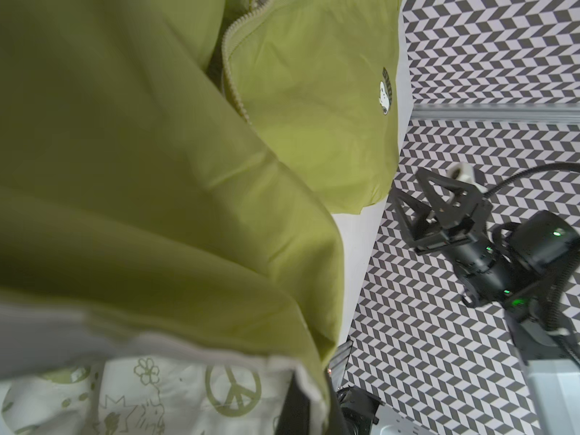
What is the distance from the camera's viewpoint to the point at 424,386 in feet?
2.127

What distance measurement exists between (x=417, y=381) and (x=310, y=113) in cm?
77.5

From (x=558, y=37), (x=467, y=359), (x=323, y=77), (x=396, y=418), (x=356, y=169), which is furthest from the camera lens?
(x=467, y=359)

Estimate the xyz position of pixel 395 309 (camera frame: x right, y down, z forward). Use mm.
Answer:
(330, 270, 733)

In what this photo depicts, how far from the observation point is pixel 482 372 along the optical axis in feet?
1.915

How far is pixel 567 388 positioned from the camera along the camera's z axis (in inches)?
9.66

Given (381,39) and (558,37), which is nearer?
(381,39)

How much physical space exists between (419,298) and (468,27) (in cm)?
64.2

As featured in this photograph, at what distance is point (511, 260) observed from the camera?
0.299 meters

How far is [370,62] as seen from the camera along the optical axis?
0.288m

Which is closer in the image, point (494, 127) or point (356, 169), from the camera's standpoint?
point (356, 169)

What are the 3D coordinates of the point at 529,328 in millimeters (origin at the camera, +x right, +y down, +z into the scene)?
(285, 123, 269)

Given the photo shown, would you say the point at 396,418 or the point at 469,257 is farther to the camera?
the point at 396,418

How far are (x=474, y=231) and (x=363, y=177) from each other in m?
0.157

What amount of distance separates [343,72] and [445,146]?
0.683 meters

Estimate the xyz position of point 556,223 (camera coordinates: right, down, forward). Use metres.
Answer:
(0.324, 0.006, 0.282)

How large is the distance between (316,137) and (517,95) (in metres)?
0.759

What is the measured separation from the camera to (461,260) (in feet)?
1.010

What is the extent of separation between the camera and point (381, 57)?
0.312 m

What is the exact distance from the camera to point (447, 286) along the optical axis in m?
0.674

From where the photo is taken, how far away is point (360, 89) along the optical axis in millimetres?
263

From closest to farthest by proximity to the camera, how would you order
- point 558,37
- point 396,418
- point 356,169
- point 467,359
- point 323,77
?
1. point 323,77
2. point 356,169
3. point 396,418
4. point 558,37
5. point 467,359

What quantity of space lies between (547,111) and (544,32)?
208 millimetres
